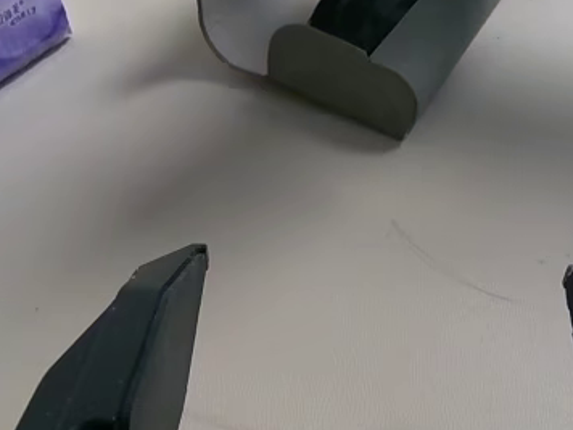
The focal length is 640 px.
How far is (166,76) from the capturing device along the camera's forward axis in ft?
0.828

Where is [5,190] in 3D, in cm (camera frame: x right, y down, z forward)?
(-9.1, -0.8, 21.3)

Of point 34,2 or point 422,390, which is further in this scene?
point 34,2

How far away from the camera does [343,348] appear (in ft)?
0.555

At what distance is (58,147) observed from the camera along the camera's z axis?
227mm

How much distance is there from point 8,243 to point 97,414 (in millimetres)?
132

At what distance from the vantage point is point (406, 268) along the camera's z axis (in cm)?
18.7

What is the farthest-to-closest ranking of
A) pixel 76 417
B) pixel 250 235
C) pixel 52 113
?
pixel 52 113
pixel 250 235
pixel 76 417

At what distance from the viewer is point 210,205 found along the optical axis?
0.676 ft

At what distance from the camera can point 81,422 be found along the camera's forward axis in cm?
8.0

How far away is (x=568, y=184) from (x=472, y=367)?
0.270 ft

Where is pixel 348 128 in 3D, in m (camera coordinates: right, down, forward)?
(0.023, -0.031, 0.230)

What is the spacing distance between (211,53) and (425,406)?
0.168 meters

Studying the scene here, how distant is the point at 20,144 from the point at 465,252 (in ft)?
0.512

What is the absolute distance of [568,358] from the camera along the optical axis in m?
0.165

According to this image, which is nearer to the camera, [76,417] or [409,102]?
[76,417]

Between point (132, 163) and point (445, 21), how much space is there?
0.125 metres

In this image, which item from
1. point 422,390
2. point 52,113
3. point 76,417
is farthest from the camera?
point 52,113

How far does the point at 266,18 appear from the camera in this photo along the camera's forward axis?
0.266 m

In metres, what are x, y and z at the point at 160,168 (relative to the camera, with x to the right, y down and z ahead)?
(-0.042, -0.016, 0.218)

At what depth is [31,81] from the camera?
9.91 inches

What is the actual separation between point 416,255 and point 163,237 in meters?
0.077

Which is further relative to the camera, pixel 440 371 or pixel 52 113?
pixel 52 113
